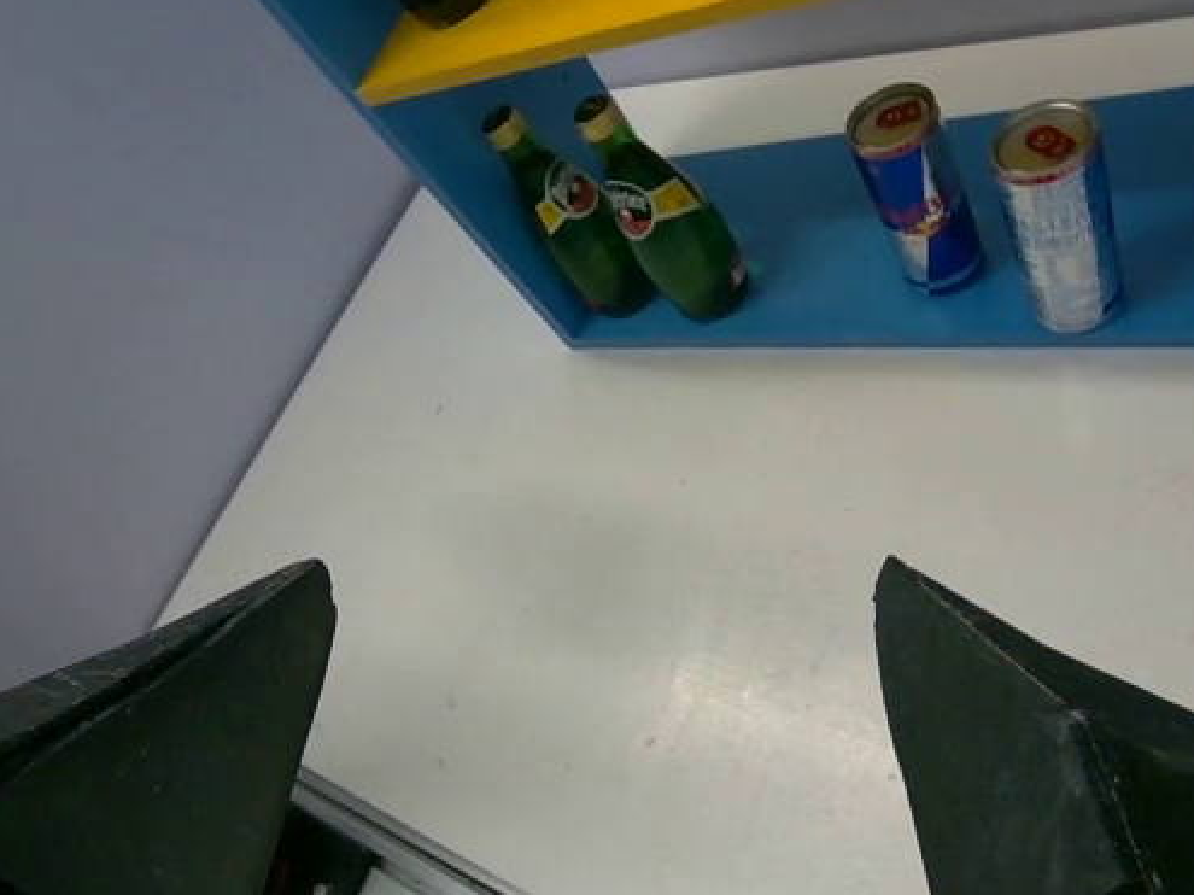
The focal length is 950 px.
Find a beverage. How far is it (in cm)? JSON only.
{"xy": [686, 244], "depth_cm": 64.5}
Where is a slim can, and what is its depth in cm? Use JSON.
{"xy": [898, 136], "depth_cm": 52.1}
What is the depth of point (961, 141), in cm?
68.2
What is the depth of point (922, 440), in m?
0.583
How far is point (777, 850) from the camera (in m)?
0.503
